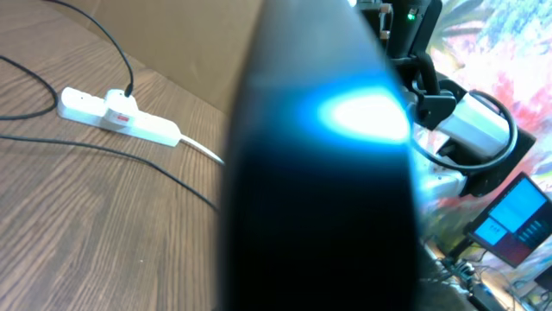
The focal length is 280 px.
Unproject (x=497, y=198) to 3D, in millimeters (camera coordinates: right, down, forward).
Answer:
(1025, 197, 1289)

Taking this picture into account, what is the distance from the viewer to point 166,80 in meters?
0.81

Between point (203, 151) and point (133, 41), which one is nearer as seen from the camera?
point (203, 151)

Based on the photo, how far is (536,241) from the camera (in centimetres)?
143.0

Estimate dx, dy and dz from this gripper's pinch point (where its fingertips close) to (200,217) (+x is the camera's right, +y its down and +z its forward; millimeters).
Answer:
(-127, 69, 375)

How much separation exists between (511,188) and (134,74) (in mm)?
1557

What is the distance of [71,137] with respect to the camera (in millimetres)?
418

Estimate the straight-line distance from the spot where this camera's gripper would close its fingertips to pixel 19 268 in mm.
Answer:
299

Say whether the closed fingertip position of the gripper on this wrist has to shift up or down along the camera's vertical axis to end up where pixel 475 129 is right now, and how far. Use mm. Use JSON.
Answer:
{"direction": "up", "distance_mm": 71}

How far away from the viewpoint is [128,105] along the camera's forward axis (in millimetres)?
478

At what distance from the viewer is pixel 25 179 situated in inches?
12.81

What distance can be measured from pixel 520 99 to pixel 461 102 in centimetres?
110.9

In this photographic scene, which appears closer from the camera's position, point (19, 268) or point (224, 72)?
point (19, 268)

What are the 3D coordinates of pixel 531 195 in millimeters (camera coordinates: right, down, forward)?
(1171, 182, 1273)

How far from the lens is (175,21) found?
0.76m

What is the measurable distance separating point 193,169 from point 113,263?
10.36 inches

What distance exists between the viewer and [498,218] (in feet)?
4.33

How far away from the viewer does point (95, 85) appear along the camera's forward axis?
0.56 m

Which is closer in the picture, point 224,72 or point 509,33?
point 224,72

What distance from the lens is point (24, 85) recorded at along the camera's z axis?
436mm

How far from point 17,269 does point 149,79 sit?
586mm

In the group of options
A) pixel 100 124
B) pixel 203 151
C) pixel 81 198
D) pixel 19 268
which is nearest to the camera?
pixel 19 268

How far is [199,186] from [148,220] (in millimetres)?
145

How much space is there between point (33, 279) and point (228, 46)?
0.71m

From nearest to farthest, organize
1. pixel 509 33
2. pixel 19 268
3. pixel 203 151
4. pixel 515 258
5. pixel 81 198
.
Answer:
pixel 19 268 < pixel 81 198 < pixel 203 151 < pixel 509 33 < pixel 515 258

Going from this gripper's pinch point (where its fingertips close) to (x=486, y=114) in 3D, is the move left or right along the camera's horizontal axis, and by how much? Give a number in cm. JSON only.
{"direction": "right", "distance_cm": 28.5}

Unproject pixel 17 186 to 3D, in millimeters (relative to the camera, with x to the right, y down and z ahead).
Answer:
(-294, 34, 314)
